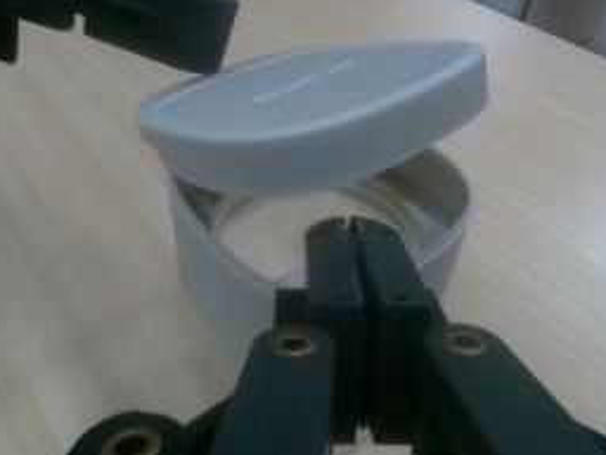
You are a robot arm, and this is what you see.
Along the camera's viewing axis, point (20,385) is 20.2 centimetres out.
Compared with point (342,311), point (150,29) is farther from the lens by 7.1 centimetres.
Of point (292,297) and point (353,3), the one in front from the camera's view is point (292,297).
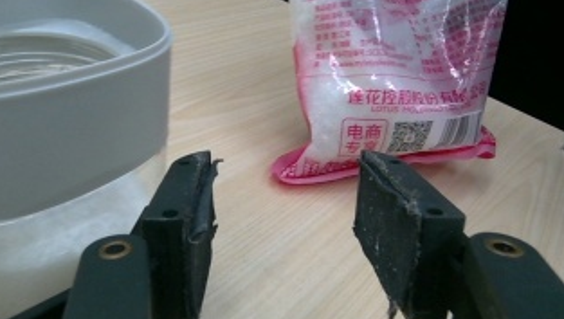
Along the camera's viewing axis, point (348,236) is 20.8 centimetres out.
Of point (121,265) and point (514,164), the one in front from the camera's view is point (121,265).
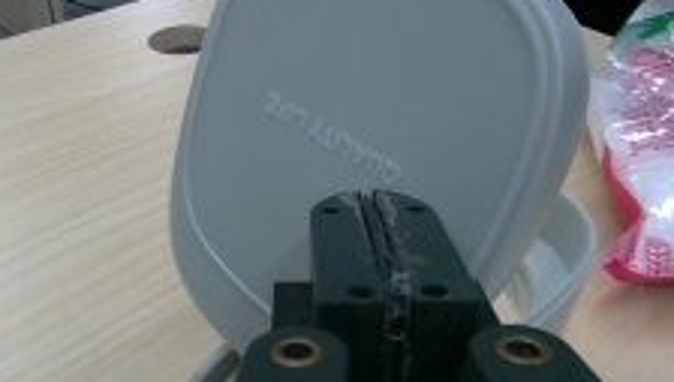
Along the camera's viewing axis, point (573,100) is 10.2 centimetres out.
Of point (166,368) and point (338,218), the one in front from the camera's view is point (338,218).
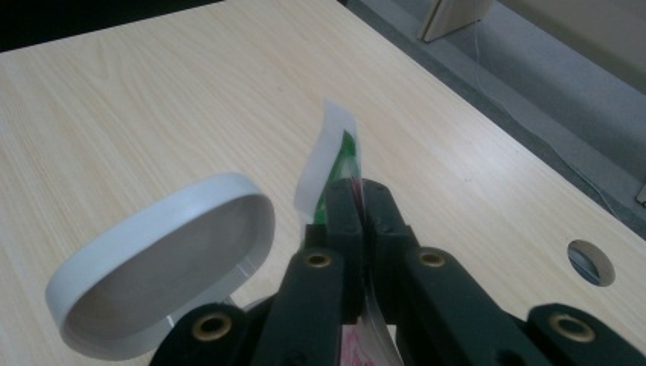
Along the camera's viewing axis, the lid @ (153,281) is 11.7 centimetres out.
Of point (226,159) and point (386,212), the one in front from the camera's view is point (386,212).
